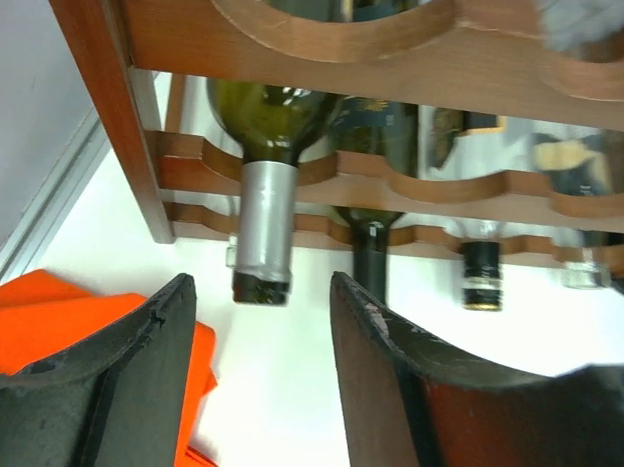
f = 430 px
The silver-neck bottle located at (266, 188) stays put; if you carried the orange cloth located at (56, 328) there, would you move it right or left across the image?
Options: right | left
right
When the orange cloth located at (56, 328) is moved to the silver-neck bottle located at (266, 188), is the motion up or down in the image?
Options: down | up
up
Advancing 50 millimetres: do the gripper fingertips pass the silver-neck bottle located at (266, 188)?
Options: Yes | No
No
